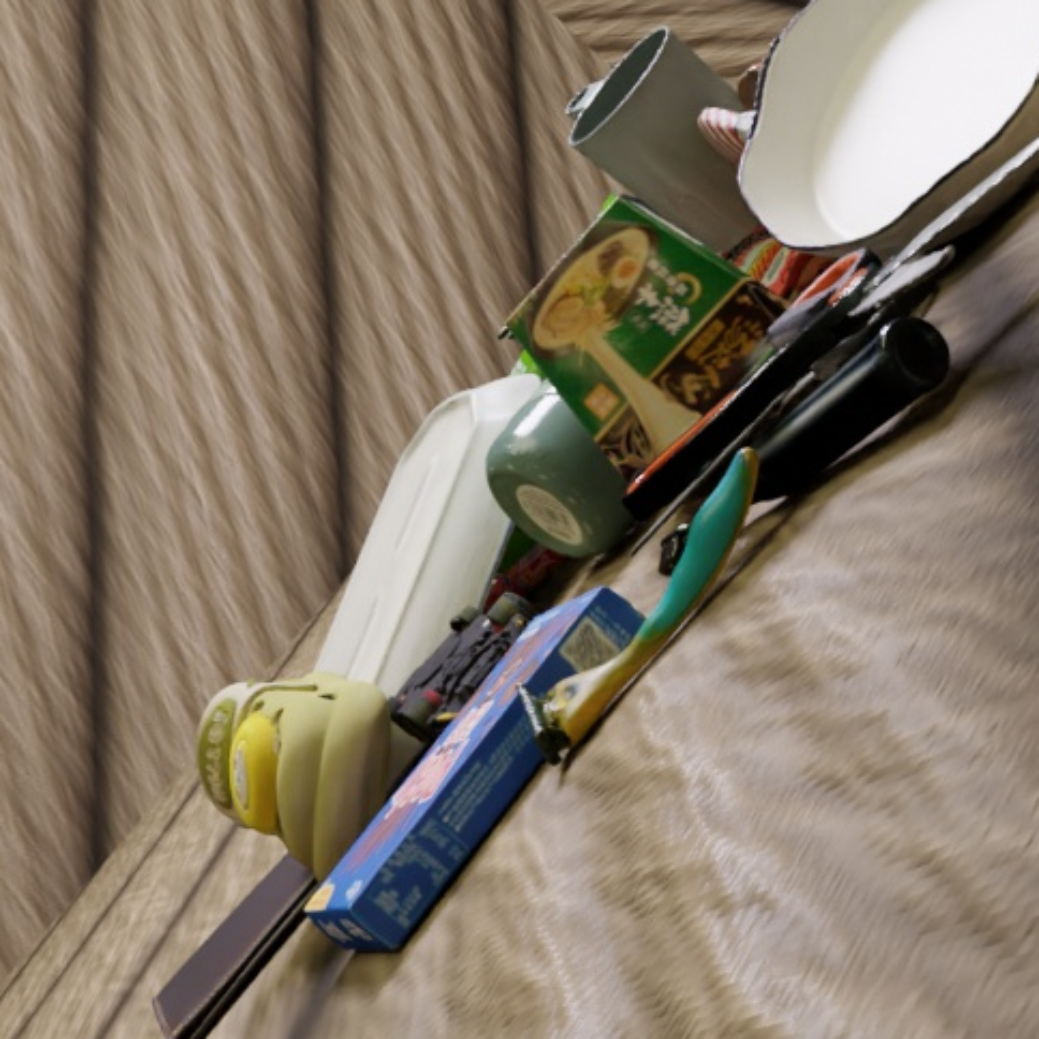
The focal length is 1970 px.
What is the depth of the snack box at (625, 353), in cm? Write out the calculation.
Opposite edges: (741, 270), (593, 439)
True size parallel to the image plane ≈ 10.3 cm
Size in pixels = sqrt((741 - 593)^2 + (439 - 270)^2) = 225 px
Depth = focal length * true size / size in pixels = 1970 * 10.3 / 225 = 90.2 cm
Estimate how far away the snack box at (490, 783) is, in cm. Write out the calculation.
Opposite edges: (614, 592), (339, 943)
True size parallel to the image plane ≈ 17.4 cm
Size in pixels = sqrt((614 - 339)^2 + (943 - 592)^2) = 446 px
Depth = focal length * true size / size in pixels = 1970 * 17.4 / 446 = 76.9 cm
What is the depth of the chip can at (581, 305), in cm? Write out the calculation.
Opposite edges: (594, 224), (567, 557)
True size parallel to the image plane ≈ 19.8 cm
Size in pixels = sqrt((594 - 567)^2 + (557 - 224)^2) = 334 px
Depth = focal length * true size / size in pixels = 1970 * 19.8 / 334 = 116.8 cm
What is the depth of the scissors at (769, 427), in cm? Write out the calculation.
Opposite edges: (624, 507), (950, 253)
True size parallel to the image plane ≈ 17.4 cm
Size in pixels = sqrt((950 - 624)^2 + (507 - 253)^2) = 413 px
Depth = focal length * true size / size in pixels = 1970 * 17.4 / 413 = 83.0 cm
